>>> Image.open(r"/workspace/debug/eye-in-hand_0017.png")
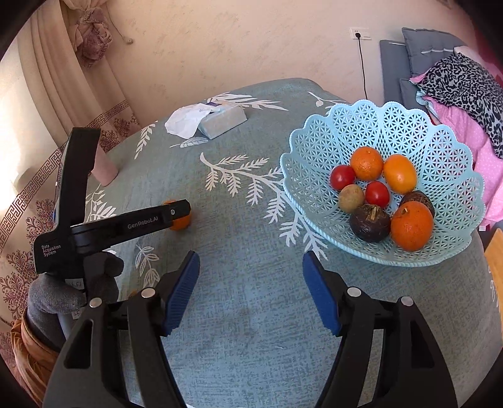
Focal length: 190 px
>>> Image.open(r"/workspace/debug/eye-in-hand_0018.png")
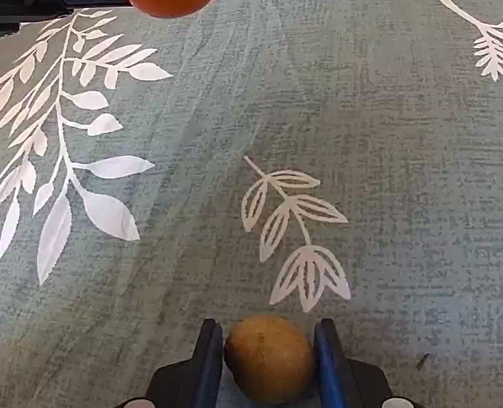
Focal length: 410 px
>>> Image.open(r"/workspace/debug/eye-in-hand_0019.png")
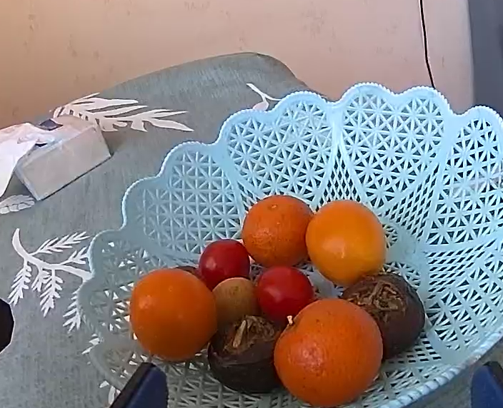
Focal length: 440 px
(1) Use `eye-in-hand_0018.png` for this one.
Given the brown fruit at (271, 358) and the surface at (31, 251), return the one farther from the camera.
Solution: surface at (31, 251)
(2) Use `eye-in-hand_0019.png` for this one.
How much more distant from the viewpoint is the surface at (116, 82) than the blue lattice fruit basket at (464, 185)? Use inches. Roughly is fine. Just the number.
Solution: 37
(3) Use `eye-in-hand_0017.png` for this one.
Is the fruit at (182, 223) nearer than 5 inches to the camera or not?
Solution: No
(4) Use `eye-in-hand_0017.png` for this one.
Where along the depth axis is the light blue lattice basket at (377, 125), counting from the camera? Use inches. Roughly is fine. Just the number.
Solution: 8
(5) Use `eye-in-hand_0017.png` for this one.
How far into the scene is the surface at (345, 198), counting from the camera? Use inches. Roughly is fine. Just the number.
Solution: 7
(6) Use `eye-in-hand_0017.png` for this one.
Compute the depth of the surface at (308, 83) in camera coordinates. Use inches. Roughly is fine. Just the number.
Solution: 17
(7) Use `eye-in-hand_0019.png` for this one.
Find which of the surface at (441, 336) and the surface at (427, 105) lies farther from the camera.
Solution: surface at (427, 105)
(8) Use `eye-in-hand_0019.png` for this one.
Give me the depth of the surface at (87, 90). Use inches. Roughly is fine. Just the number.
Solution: 44
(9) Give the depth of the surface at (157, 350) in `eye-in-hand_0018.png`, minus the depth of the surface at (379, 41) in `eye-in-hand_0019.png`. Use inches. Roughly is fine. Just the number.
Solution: -45
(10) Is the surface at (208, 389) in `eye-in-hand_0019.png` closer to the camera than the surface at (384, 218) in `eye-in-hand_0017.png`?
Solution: No
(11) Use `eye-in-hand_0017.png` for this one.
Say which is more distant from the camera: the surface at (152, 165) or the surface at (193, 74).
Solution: surface at (193, 74)
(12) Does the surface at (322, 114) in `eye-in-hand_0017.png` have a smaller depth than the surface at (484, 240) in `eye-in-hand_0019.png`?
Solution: No
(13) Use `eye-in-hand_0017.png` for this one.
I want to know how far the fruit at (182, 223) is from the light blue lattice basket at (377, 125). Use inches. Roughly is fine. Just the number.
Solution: 11
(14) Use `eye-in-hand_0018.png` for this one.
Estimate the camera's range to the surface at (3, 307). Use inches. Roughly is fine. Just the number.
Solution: 7
